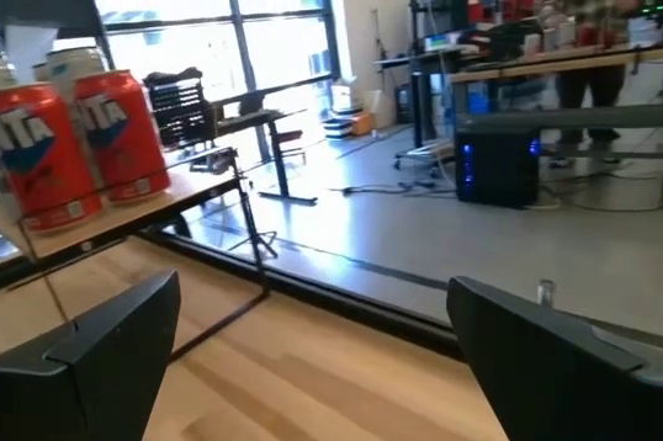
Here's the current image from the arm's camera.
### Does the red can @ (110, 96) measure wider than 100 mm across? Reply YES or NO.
NO

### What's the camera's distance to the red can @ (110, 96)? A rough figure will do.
~358 mm

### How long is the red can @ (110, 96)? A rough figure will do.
~119 mm

